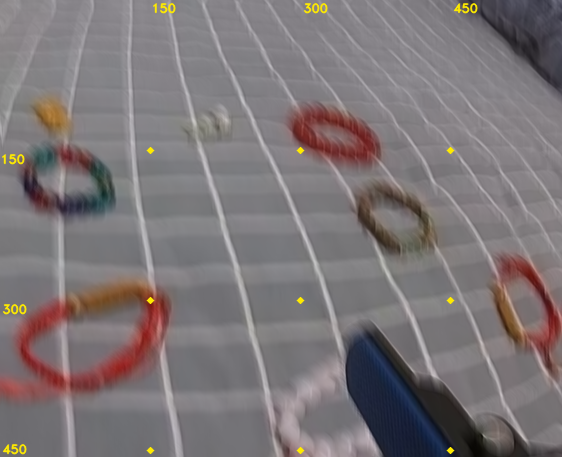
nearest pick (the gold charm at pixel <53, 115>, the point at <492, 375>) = The point at <492, 375>.
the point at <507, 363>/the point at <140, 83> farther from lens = The point at <140, 83>.
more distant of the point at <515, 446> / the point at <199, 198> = The point at <199, 198>.
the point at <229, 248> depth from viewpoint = 282 millimetres.
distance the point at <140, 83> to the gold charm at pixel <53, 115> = 95 millimetres.
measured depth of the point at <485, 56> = 742 millimetres.
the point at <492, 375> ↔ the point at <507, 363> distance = 19 millimetres.
